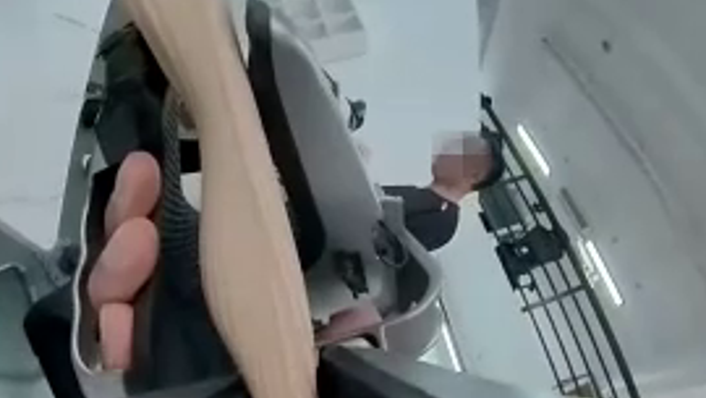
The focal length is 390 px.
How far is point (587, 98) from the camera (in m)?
5.07
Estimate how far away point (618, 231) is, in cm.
478.1
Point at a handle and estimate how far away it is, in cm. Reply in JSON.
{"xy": [223, 197], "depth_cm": 9.5}
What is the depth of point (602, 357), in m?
3.52
